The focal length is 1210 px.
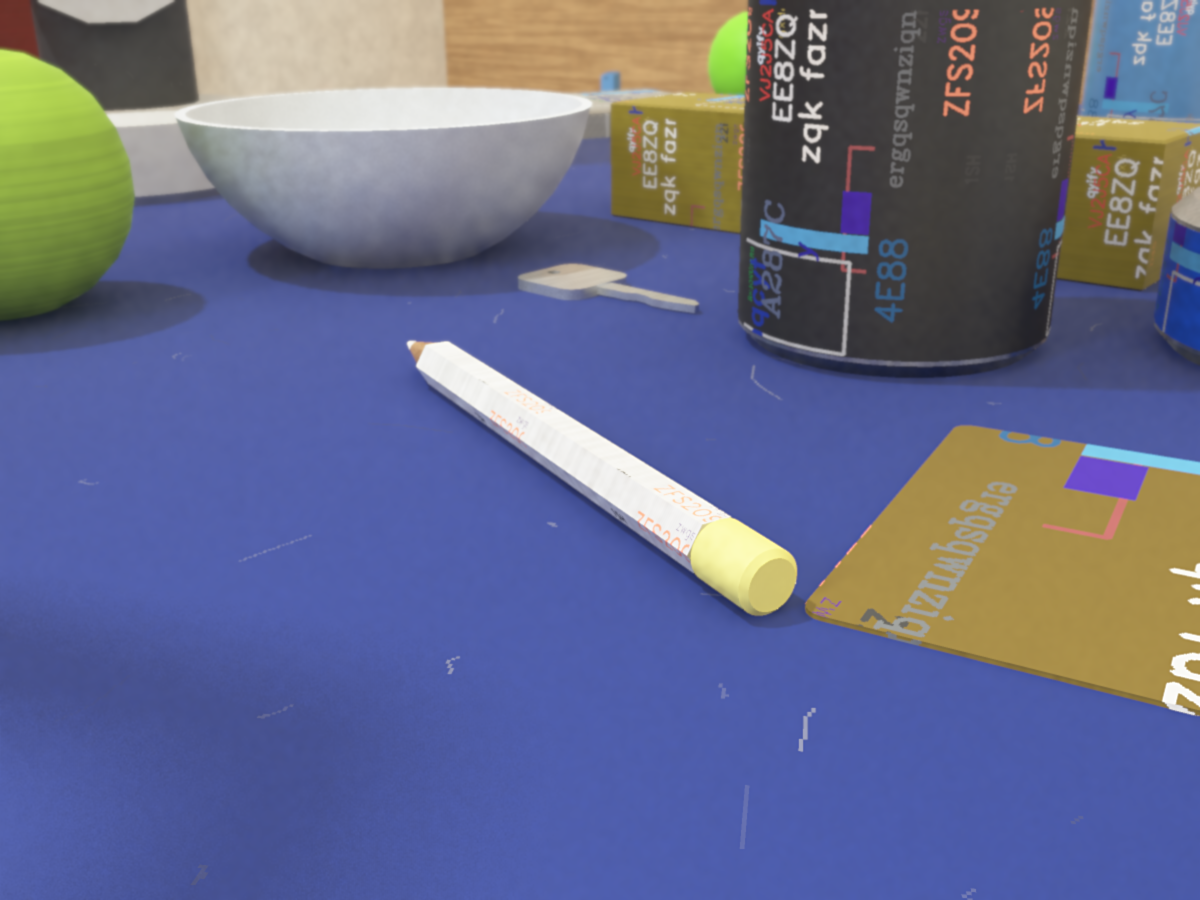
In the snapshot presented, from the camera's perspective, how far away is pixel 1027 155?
0.25m

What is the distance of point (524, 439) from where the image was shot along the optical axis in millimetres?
220

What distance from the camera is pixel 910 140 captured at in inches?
9.68

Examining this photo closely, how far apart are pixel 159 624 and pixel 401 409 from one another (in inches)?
3.60

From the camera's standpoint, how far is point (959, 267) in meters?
0.26

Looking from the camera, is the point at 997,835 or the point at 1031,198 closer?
the point at 997,835

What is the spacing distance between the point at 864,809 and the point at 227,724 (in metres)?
0.07

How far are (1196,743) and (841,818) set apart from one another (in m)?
0.04

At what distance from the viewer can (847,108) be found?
24.8cm

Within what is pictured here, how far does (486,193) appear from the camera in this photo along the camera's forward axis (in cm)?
34.9

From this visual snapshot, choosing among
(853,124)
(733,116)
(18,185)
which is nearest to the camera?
(853,124)

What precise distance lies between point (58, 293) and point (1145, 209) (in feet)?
0.95

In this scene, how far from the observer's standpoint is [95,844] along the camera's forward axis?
12.6 cm

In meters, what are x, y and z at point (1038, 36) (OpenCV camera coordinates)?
(0.088, -0.083, 0.242)

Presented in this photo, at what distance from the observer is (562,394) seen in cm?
26.0

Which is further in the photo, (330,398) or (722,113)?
(722,113)

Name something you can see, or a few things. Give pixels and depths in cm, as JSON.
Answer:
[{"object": "bowl", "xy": [389, 171], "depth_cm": 33.2}]

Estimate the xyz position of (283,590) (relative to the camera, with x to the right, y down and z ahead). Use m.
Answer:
(-0.047, 0.021, 0.178)
